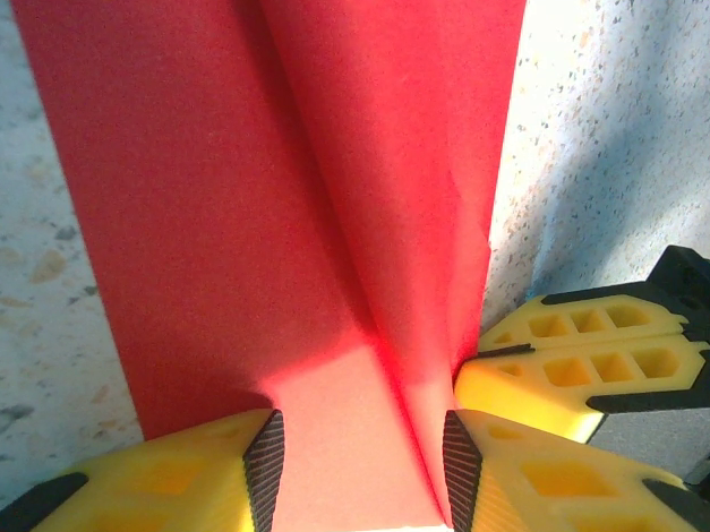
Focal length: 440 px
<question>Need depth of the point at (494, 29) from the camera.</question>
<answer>0.093 m</answer>
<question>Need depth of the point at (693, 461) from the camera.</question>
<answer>0.113 m</answer>
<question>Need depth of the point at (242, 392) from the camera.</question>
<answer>0.084 m</answer>
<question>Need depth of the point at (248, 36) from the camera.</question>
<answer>0.060 m</answer>
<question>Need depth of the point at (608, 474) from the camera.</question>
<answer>0.063 m</answer>
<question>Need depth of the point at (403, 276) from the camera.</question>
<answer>0.094 m</answer>
